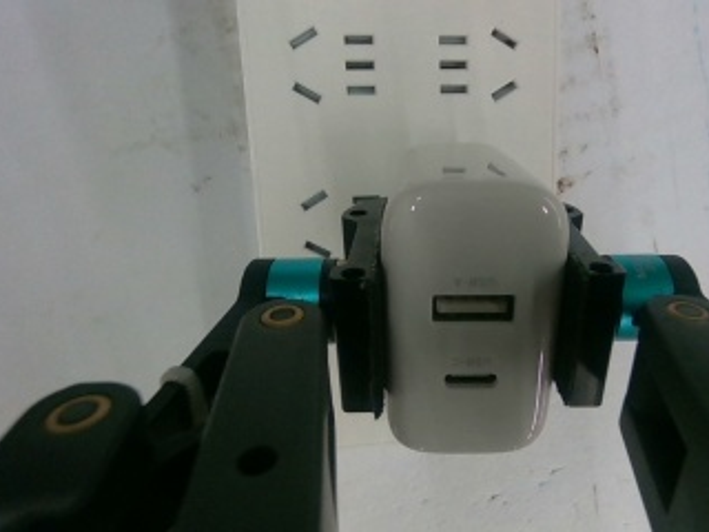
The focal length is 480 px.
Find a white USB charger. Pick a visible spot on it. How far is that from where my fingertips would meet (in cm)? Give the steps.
Where the fingertips would meet: at (455, 302), depth ≈ 11.2 cm
White USB charger: at (475, 322), depth ≈ 8.8 cm
Ahead = object depth - fingertip depth = 8.8 - 11.2 = -2.4 cm
Right of the fingertips ≈ 0.2 cm
Down from the fingertips ≈ 0.2 cm
Straight-line distance = √(ahead² + right² + down²) = √((-2.4)² + 0.2² + 0.2²) = 2.4 cm
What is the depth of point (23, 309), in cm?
15.5
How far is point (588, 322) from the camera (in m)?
0.085
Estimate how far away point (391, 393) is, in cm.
9.6
